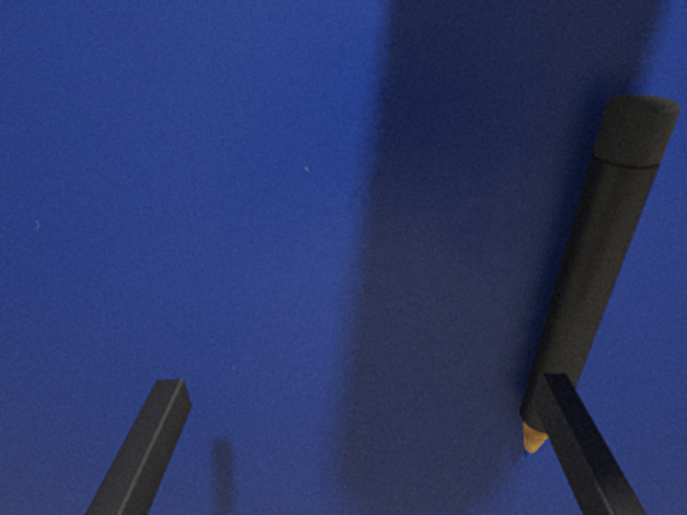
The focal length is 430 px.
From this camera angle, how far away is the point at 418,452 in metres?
0.189

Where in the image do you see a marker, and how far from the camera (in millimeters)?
(598, 239), 111 millimeters

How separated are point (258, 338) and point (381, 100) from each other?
0.093 metres

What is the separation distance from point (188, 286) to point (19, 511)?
0.198 meters

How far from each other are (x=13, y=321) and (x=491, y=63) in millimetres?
180

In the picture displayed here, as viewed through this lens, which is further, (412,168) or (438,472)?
(438,472)

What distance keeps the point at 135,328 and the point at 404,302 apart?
0.319 feet

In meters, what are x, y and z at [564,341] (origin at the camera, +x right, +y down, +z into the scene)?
(0.068, 0.026, 0.130)

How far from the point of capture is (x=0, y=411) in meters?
0.193

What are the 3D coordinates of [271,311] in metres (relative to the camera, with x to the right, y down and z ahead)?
(-0.025, 0.019, 0.151)

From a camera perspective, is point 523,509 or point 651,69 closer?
point 651,69

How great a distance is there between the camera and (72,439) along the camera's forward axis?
0.201 m

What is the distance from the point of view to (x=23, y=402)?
0.189 metres

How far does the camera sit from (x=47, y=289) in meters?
0.154

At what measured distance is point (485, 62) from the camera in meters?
0.103

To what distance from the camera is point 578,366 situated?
0.442ft

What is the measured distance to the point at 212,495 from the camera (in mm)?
219
